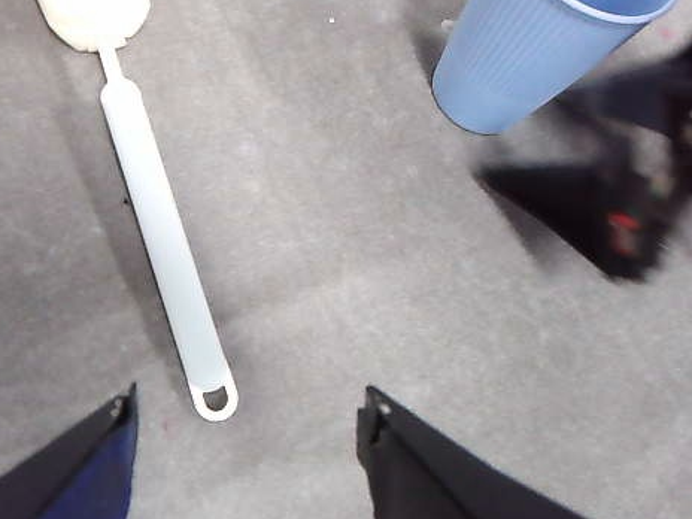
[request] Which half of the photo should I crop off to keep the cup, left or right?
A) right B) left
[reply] B)
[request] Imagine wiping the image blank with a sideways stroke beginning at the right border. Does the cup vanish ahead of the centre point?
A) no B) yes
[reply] B)
